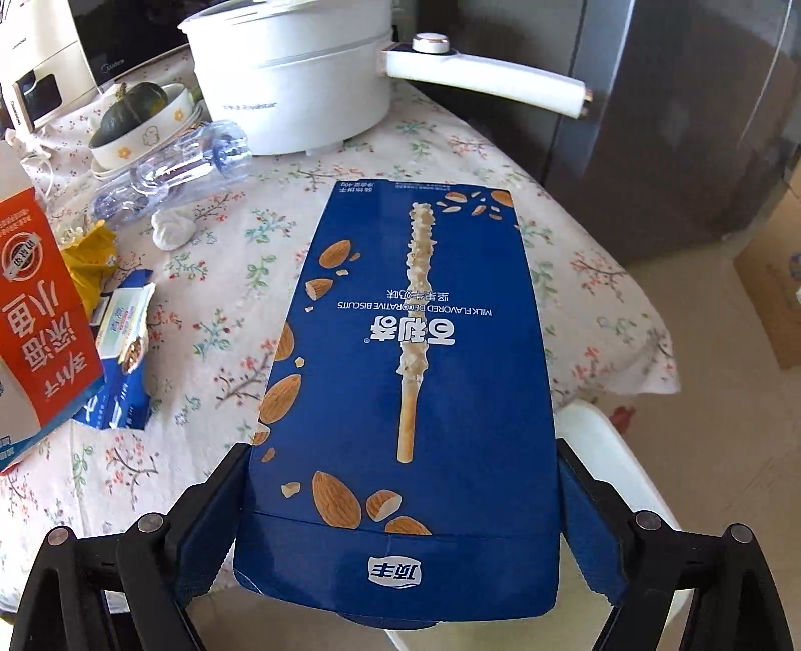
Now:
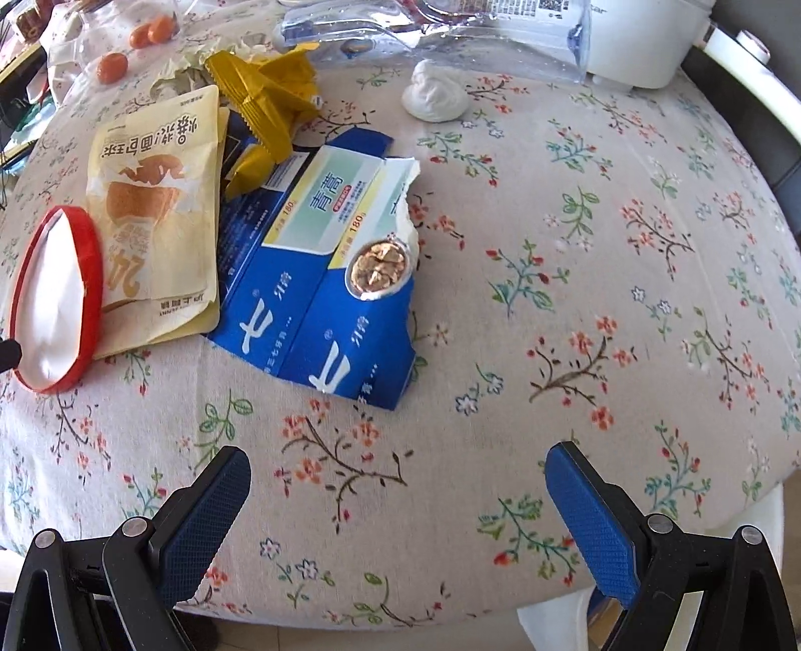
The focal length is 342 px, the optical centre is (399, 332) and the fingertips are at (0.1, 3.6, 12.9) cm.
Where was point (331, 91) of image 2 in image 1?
[125, 247]
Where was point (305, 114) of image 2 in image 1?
[106, 271]
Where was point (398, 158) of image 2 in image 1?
[148, 285]
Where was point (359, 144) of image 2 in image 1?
[133, 282]
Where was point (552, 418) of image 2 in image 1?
[230, 415]
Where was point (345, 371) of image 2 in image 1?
[119, 414]
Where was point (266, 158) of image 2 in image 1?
[88, 307]
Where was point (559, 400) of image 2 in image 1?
[234, 403]
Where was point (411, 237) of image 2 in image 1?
[144, 333]
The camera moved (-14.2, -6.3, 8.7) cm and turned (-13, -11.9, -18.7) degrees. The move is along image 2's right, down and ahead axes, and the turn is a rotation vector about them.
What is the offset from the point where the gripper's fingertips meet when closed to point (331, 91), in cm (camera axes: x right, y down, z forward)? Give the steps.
Same point in image 1: (125, 247)
Lens distortion: too large to triangulate
Depth by eye ≈ 22.0 cm
Right of the camera ≈ -5.4 cm
Down from the camera ≈ -19.2 cm
From the fingertips = (right, down, depth) - fingertips = (-5.4, -19.2, 22.0) - (0.1, 3.6, 12.9) = (-5.5, -22.8, 9.1) cm
Between the fingers? no
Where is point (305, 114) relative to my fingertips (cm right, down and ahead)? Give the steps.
Same point in image 1: (106, 271)
Lens distortion: too large to triangulate
Depth by eye ≈ 18.2 cm
Right of the camera ≈ -6.1 cm
Down from the camera ≈ -14.0 cm
From the fingertips = (right, down, depth) - fingertips = (-6.1, -14.0, 18.2) - (0.1, 3.6, 12.9) = (-6.2, -17.6, 5.3) cm
Between the fingers? no
